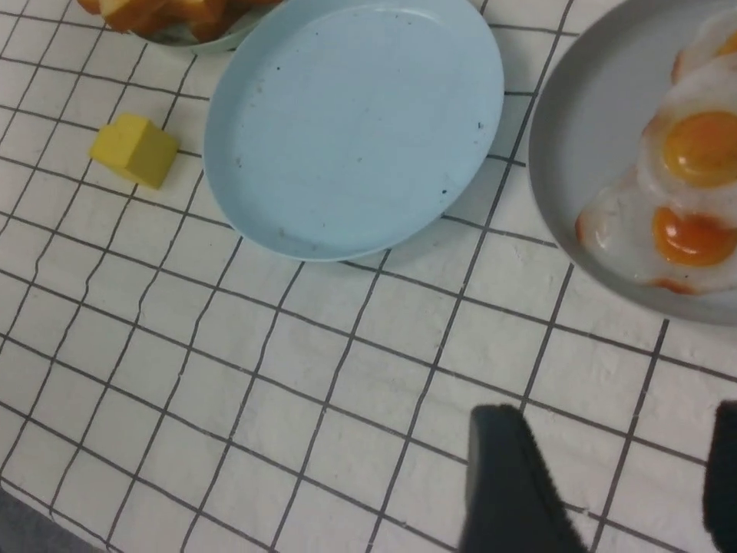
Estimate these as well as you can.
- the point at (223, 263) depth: 43 cm
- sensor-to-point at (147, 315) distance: 44 cm
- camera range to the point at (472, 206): 38 cm
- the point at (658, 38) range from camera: 38 cm
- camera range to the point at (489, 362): 35 cm
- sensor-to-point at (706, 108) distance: 34 cm
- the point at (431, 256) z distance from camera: 38 cm
